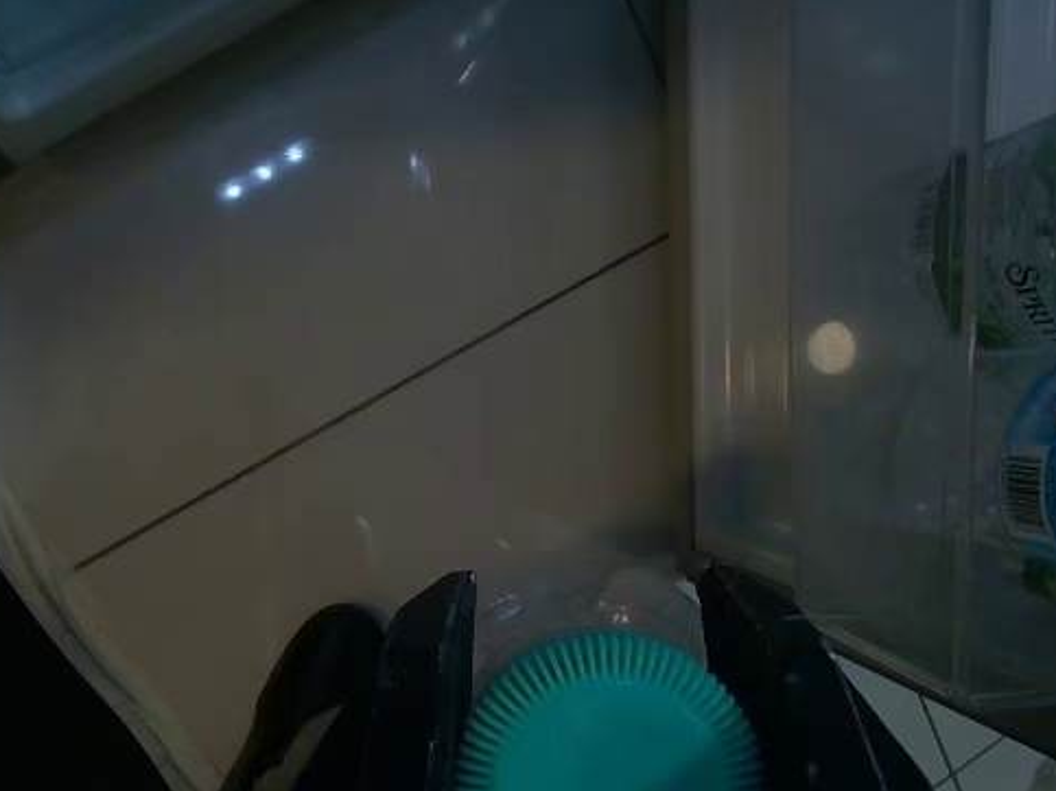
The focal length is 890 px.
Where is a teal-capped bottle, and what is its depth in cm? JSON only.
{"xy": [606, 789], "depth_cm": 7.8}
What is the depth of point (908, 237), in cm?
31.7
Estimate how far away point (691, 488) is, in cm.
69.6
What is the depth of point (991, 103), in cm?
28.9
